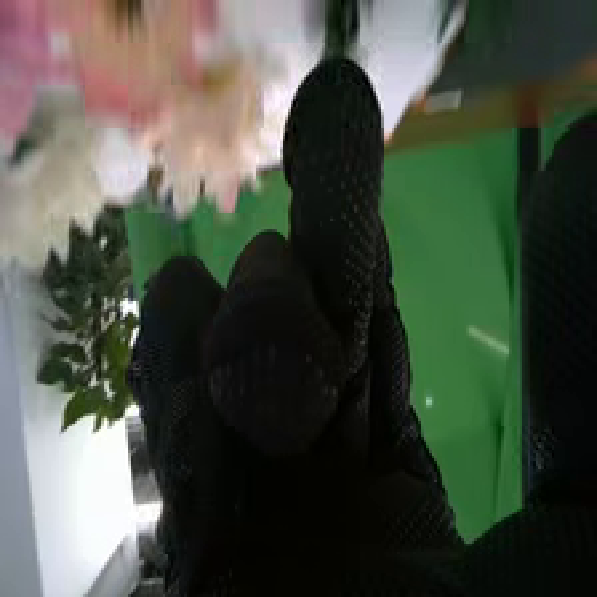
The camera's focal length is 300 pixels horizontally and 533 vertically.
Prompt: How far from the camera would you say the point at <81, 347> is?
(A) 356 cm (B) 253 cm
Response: B

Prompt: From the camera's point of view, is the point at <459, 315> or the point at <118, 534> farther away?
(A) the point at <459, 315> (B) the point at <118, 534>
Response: B

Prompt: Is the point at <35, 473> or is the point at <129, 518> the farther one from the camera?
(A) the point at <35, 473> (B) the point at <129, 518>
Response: B

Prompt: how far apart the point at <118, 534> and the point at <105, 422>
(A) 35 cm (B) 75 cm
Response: B

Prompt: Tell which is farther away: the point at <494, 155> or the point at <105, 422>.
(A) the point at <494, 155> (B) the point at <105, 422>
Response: B

